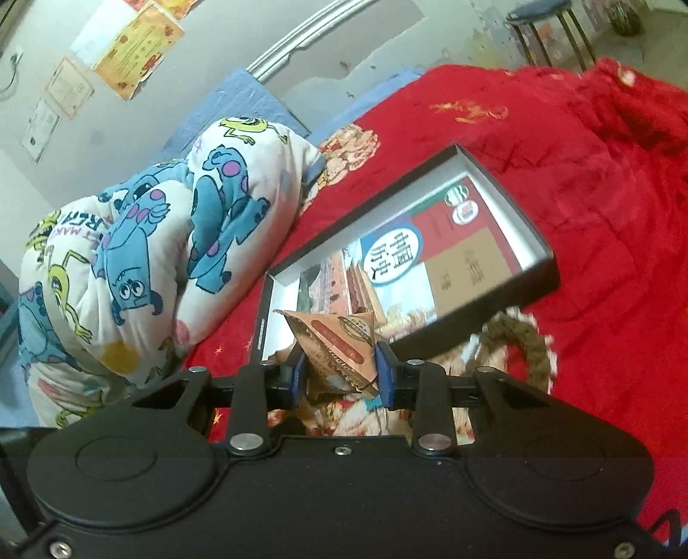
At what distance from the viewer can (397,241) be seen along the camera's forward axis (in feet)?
1.190

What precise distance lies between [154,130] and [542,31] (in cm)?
185.6

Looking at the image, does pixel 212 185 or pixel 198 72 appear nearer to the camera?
pixel 212 185

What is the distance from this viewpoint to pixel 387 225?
39.0 cm

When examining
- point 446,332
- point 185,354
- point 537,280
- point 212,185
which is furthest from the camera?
point 185,354

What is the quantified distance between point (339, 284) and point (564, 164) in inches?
11.36

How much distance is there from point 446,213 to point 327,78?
1043 mm

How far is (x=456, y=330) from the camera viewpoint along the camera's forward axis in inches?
8.81

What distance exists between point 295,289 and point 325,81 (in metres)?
1.005

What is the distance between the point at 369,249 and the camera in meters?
0.388

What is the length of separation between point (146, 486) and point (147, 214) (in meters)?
0.629

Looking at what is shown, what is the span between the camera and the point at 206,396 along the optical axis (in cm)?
8.0

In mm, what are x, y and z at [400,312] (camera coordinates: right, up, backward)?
(54, -39, -295)

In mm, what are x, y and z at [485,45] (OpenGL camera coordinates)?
(640, 1006, -1066)

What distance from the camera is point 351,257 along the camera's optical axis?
0.402m

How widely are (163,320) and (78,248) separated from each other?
0.262 metres

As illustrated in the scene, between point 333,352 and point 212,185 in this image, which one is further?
point 212,185

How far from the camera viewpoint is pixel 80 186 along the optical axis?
109.5 cm

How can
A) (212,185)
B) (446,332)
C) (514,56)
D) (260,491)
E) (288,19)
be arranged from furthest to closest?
(514,56), (288,19), (212,185), (446,332), (260,491)

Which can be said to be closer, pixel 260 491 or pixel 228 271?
pixel 260 491

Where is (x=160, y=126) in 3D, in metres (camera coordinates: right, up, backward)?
(-0.746, 0.593, -1.065)

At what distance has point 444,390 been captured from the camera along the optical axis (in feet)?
0.253

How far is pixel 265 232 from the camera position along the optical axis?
0.548 m
